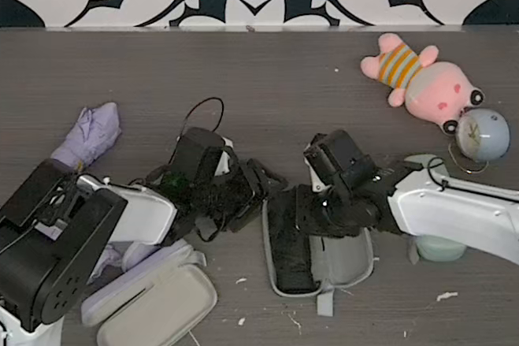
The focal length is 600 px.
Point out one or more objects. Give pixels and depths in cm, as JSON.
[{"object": "pink plush pig toy", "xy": [439, 93], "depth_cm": 104.8}, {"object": "lavender open umbrella case", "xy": [170, 308], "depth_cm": 85.8}, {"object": "blue round alarm clock", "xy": [482, 135], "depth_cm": 97.4}]
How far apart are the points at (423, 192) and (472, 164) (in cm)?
43.2
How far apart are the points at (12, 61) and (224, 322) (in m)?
0.676
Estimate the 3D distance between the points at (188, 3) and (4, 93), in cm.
40.2
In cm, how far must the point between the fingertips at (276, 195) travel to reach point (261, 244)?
8.3
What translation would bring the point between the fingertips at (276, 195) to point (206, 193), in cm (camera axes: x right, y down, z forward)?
-10.7, -2.3, -12.1
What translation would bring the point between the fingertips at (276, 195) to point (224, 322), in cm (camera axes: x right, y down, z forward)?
-8.2, 16.7, -9.5
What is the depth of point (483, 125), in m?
0.976
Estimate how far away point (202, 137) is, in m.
0.806
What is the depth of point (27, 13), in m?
1.253
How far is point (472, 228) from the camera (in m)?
0.571
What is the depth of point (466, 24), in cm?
126.2
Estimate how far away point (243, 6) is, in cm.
124.0
